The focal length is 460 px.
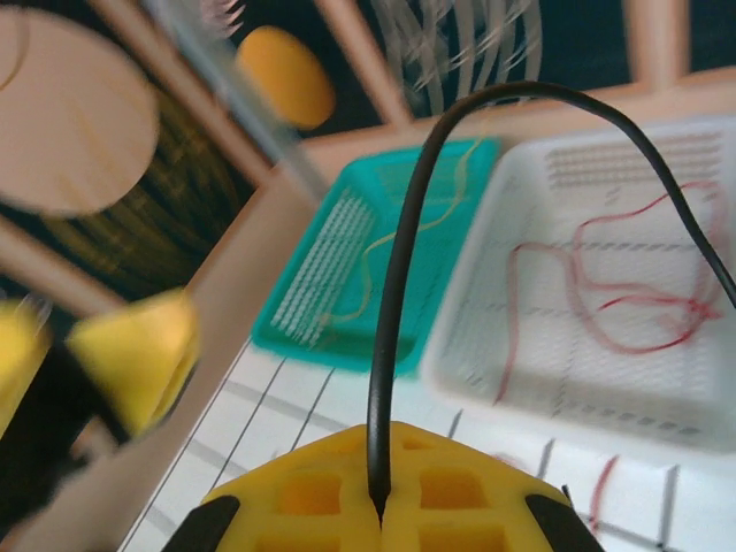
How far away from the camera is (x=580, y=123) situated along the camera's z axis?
0.574 m

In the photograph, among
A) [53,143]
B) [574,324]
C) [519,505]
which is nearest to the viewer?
[519,505]

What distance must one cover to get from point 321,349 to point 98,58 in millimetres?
511

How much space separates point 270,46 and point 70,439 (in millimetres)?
659

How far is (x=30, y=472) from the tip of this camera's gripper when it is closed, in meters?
0.157

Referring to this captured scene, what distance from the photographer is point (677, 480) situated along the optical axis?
371 millimetres

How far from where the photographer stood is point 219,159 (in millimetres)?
780

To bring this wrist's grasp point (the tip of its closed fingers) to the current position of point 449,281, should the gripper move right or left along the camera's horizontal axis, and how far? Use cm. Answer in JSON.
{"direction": "right", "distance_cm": 8.3}

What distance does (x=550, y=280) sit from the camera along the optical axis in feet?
1.764

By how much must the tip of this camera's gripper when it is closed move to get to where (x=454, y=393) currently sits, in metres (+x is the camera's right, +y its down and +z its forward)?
(0.076, 0.067, 0.314)

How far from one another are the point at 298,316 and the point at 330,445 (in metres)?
0.572

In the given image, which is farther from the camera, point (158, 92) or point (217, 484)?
point (158, 92)

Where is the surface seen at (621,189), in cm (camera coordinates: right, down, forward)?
(30.0, -10.8, 53.3)

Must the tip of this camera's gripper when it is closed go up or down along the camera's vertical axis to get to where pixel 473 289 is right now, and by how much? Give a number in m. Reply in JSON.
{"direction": "up", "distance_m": 0.025}

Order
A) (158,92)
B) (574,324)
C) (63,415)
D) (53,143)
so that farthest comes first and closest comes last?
(158,92)
(53,143)
(574,324)
(63,415)

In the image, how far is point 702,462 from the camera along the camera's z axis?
11.31 inches

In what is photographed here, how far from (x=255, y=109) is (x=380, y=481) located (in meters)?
0.830

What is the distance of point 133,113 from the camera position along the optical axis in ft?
2.191

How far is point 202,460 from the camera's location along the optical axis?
0.648 m

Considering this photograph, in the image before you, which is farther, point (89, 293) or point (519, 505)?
point (89, 293)

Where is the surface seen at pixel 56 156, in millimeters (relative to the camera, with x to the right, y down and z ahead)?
(-414, -165, 599)

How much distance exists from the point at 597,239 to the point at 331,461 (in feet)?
1.798

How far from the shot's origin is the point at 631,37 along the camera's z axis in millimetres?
471

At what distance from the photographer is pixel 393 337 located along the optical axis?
76 millimetres

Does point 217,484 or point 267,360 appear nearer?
point 217,484

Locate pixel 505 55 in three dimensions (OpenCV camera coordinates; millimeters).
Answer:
(167, -274, 548)

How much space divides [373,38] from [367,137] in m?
0.185
